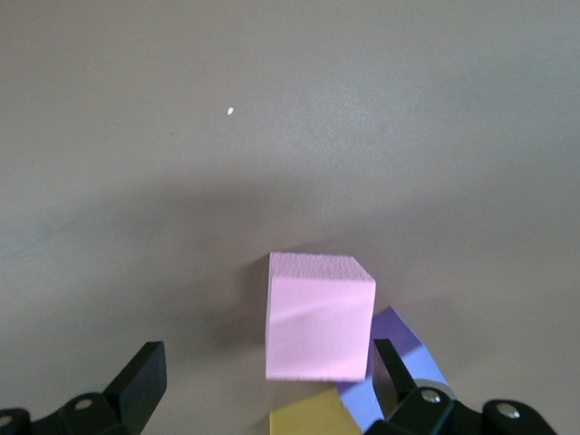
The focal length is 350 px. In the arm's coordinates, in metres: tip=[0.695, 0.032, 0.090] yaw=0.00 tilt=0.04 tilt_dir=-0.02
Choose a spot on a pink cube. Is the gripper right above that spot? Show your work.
Pink cube: pixel (319, 315)
Spot straight below the gripper: (270, 316)
Offset right in the image ≈ 0.028 m
Offset up in the image ≈ -0.001 m
Image right, in the arm's axes = (cos(yaw), sin(yaw)) = (cos(0.00), sin(0.00)) = (1.000, 0.000)
Image up, in the arm's axes = (-sin(yaw), cos(yaw)) = (0.000, 1.000)
Move = offset right × image right + offset up × image up = 0.028 × (1.000, 0.000) + (-0.001) × (0.000, 1.000) = (0.028, -0.001) m
New position = tip + move = (0.695, 0.032) + (0.028, -0.001) = (0.723, 0.031) m
Distance to move = √(0.028² + (-0.001)²) = 0.028 m
Lined up (within 0.02 m)? 0.028 ≥ 0.02, so no
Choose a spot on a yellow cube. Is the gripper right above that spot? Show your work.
Yellow cube: pixel (308, 421)
Spot straight below the gripper: (270, 316)
Offset right in the image ≈ 0.025 m
Offset up in the image ≈ -0.093 m
Image right, in the arm's axes = (cos(yaw), sin(yaw)) = (cos(0.00), sin(0.00)) = (1.000, 0.000)
Image up, in the arm's axes = (-sin(yaw), cos(yaw)) = (0.000, 1.000)
Move = offset right × image right + offset up × image up = 0.025 × (1.000, 0.000) + (-0.093) × (0.000, 1.000) = (0.025, -0.093) m
New position = tip + move = (0.695, 0.032) + (0.025, -0.093) = (0.720, -0.061) m
Distance to move = √(0.025² + (-0.093)²) = 0.096 m
Lined up (within 0.02 m)? 0.096 ≥ 0.02, so no
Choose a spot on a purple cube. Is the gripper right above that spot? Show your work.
Purple cube: pixel (421, 362)
Spot straight below the gripper: (270, 316)
Offset right in the image ≈ 0.092 m
Offset up in the image ≈ -0.034 m
Image right, in the arm's axes = (cos(yaw), sin(yaw)) = (cos(0.00), sin(0.00)) = (1.000, 0.000)
Image up, in the arm's axes = (-sin(yaw), cos(yaw)) = (0.000, 1.000)
Move = offset right × image right + offset up × image up = 0.092 × (1.000, 0.000) + (-0.034) × (0.000, 1.000) = (0.092, -0.034) m
New position = tip + move = (0.695, 0.032) + (0.092, -0.034) = (0.787, -0.002) m
Distance to move = √(0.092² + (-0.034)²) = 0.098 m
Lined up (within 0.02 m)? 0.098 ≥ 0.02, so no
